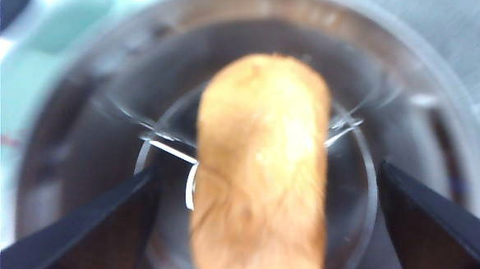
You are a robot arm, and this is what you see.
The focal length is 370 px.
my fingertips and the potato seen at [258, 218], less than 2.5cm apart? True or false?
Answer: True
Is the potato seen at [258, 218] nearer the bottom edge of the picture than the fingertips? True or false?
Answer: True
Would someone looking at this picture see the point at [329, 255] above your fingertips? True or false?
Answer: False
